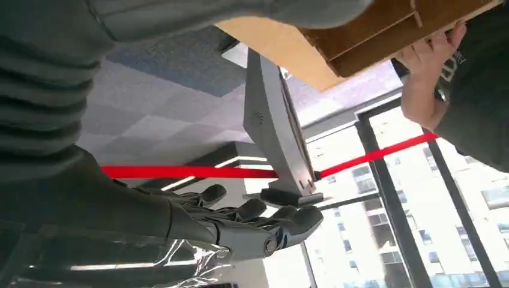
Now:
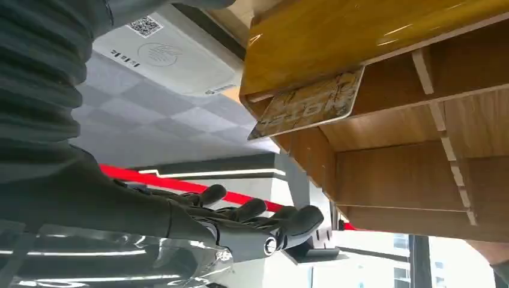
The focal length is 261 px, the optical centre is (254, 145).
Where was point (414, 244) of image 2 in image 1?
[379, 178]
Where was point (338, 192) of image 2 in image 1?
[326, 52]
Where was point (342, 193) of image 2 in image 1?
[329, 50]
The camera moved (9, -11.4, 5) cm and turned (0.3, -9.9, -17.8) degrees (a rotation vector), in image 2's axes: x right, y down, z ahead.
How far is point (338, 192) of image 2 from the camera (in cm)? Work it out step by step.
In image 1: (326, 52)
Lens distortion: small
With the camera's turn undone = (326, 52) rotated by (-0.3, 9.9, 17.8) degrees = (404, 82)
Disparity in y = 82 - 192 = -110 px
Pixels from centre = 82 - 145 = -63 px
Depth = (focal length * move down - pixels from centre * move ahead) / disparity = (261 * (-11.4) - (-63) * 5) / (-110) = (-2975.4 - (-315)) / (-110) = -2660.4 / (-110) = 24.2 cm
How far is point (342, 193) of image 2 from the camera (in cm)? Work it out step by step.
In image 1: (329, 50)
Lens distortion: small
With the camera's turn undone = (329, 50) rotated by (-0.3, 9.9, 17.8) degrees = (408, 81)
Disparity in y = 81 - 193 = -112 px
Pixels from centre = 81 - 145 = -64 px
Depth = (focal length * move down - pixels from centre * move ahead) / disparity = (261 * (-11.4) - (-64) * 5) / (-112) = (-2975.4 - (-320)) / (-112) = -2655.4 / (-112) = 23.7 cm
